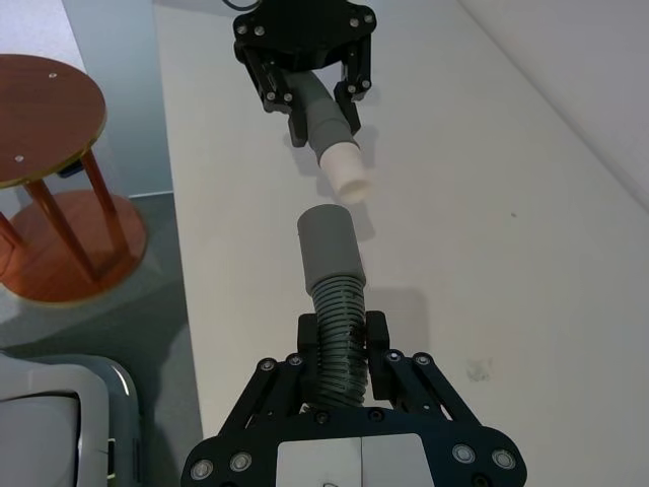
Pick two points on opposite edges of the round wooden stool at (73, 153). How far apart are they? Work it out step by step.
True span ≈ 59.1 cm
Edges: (73, 68), (73, 300)
Span in pixels = 300 - 68 = 232 px
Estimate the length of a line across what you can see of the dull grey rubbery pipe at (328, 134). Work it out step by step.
True span ≈ 2.4 cm
Edges: (310, 142), (348, 126)
Span in pixels = √((348 - 310)² + (142 - 126)²) = 41 px
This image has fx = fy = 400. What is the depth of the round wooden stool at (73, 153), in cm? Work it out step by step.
Distance from the camera = focal length × true span / span in pixels = 400 × 59.1 / 232 = 101.9 cm
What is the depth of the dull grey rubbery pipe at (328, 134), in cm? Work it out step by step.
Distance from the camera = focal length × true span / span in pixels = 400 × 2.4 / 41 = 23.4 cm
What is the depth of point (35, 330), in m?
1.046
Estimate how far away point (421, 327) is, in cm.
29.6
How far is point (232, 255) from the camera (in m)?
0.314
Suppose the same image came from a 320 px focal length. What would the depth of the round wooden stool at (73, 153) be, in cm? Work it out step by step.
Distance from the camera = focal length × true span / span in pixels = 320 × 59.1 / 232 = 81.5 cm
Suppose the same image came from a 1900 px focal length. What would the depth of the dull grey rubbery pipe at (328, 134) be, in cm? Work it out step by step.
Distance from the camera = focal length × true span / span in pixels = 1900 × 2.4 / 41 = 111.2 cm
